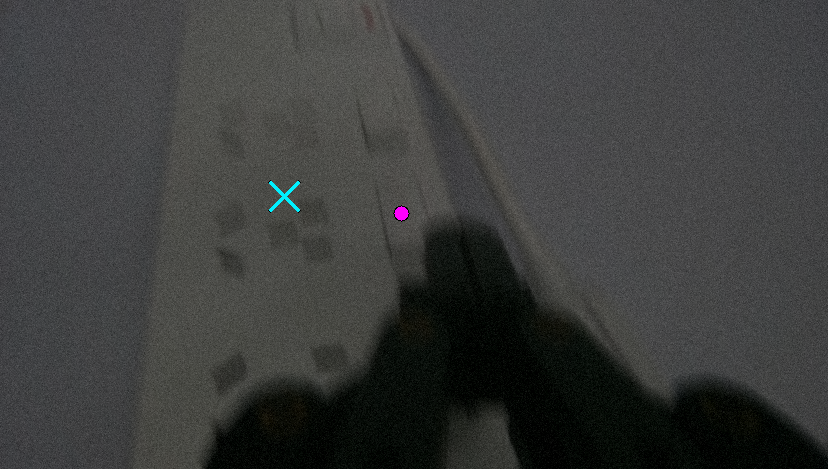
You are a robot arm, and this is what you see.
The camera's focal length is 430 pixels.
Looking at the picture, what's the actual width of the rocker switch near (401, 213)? About 0.5 inches.
